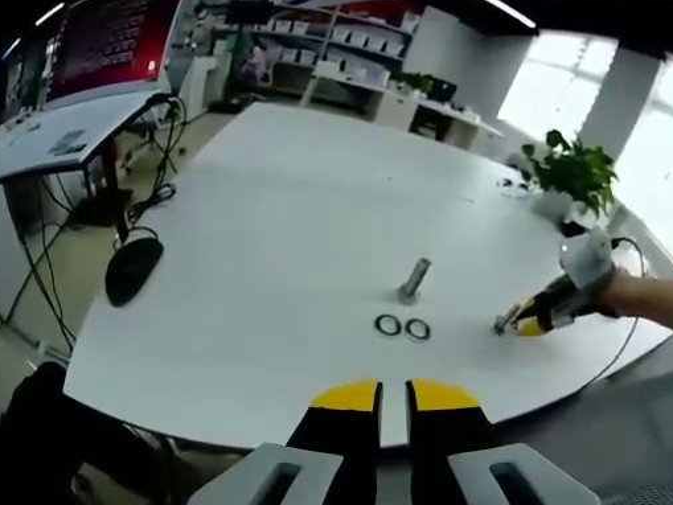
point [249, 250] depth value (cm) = 39.7
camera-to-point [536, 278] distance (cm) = 49.6
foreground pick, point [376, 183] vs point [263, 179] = point [263, 179]
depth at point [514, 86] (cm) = 308.8
